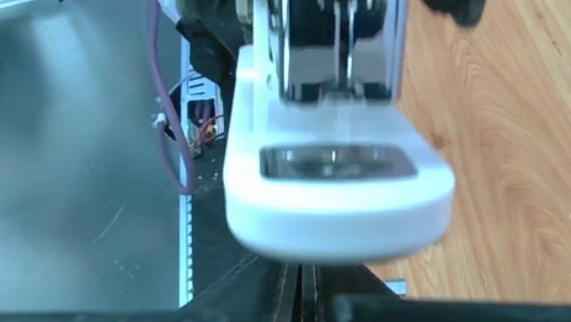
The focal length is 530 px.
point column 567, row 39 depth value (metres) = 0.500
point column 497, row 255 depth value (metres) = 0.415
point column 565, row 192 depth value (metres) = 0.426
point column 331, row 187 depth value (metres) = 0.061
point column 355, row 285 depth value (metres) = 0.087
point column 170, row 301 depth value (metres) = 0.458
